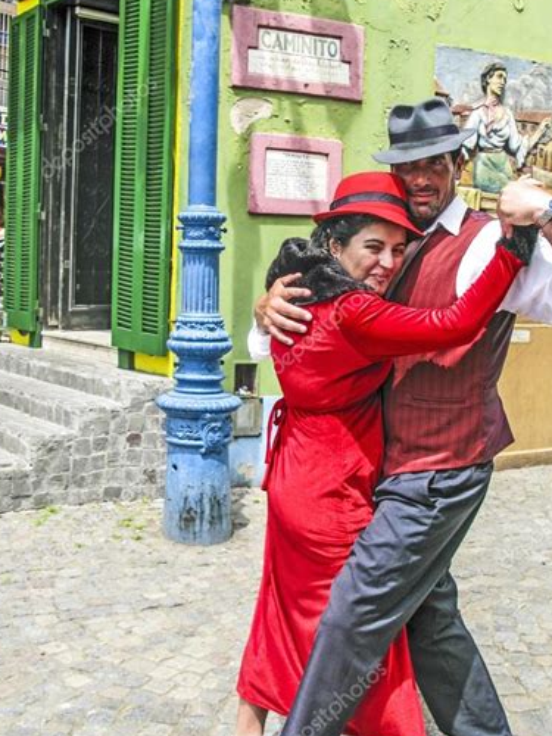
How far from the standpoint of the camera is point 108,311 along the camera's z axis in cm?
940

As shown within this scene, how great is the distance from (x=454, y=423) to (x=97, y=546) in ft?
11.3

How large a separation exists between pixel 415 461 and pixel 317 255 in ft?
2.04

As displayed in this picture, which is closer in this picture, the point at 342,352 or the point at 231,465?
the point at 342,352

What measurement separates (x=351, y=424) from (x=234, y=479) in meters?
4.43

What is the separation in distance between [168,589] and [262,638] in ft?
6.98

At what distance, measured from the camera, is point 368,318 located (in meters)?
2.61

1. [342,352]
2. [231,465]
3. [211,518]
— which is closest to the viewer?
[342,352]

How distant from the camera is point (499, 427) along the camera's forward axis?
9.43 feet

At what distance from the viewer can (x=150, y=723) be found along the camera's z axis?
3590 millimetres

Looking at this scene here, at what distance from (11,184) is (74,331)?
1.43 metres

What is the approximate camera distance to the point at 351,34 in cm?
743

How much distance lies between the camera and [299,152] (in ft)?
23.8

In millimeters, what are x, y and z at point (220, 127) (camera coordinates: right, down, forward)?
(-383, -1650, 7016)

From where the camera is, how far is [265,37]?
7088 millimetres

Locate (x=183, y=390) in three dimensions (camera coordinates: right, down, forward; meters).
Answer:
(-0.53, 0.13, 5.88)

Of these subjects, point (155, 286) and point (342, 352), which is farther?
point (155, 286)

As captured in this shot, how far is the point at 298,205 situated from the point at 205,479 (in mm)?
2377

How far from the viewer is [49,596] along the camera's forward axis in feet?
16.2

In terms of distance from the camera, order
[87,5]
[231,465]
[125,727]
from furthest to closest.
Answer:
[87,5], [231,465], [125,727]

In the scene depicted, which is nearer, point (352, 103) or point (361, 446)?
point (361, 446)

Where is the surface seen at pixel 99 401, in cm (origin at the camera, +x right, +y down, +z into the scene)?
(-121, 23, 702)

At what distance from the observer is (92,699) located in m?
3.77
